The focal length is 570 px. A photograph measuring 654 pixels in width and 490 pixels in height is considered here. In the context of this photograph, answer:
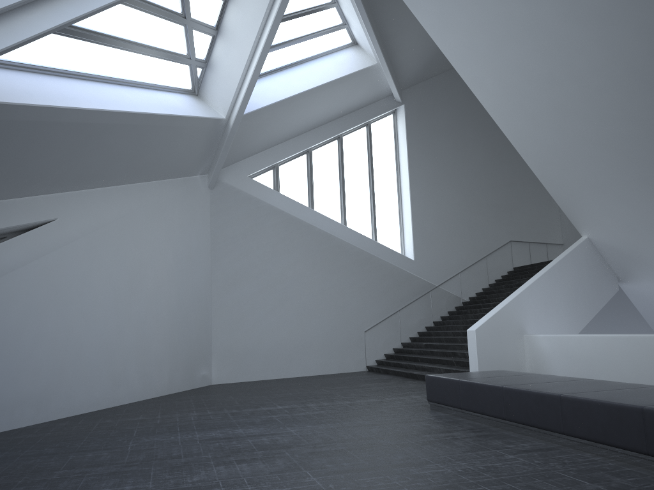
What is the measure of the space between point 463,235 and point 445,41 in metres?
10.3

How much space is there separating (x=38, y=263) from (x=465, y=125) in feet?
56.9

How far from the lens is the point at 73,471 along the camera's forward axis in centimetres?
609

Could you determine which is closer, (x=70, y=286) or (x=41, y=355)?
(x=41, y=355)

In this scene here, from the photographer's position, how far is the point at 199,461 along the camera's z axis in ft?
20.7

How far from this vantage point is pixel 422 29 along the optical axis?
18.5m

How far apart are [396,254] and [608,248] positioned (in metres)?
6.76

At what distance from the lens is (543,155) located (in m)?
14.0

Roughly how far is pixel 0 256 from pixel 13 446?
3212mm

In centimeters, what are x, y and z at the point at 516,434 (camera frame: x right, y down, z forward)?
(237, 238, 709)

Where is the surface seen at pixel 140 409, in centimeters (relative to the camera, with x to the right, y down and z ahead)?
(-363, 321, 1104)

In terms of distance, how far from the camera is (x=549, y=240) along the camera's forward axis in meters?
24.4

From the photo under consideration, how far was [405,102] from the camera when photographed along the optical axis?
21.1 meters

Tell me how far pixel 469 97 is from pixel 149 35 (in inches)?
583

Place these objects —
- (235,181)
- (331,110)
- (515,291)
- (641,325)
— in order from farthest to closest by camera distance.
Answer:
(641,325) > (331,110) > (235,181) > (515,291)

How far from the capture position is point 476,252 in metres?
22.0

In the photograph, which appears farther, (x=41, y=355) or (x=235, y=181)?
(x=235, y=181)

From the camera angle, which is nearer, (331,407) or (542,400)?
(542,400)

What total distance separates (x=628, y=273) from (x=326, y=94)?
10.4m

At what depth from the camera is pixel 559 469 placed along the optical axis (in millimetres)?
5380

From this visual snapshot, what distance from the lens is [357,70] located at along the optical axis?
58.3 feet

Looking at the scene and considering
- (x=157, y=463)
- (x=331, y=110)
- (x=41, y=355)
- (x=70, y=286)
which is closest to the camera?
(x=157, y=463)

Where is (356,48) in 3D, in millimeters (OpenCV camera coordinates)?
(943, -6371, 18373)
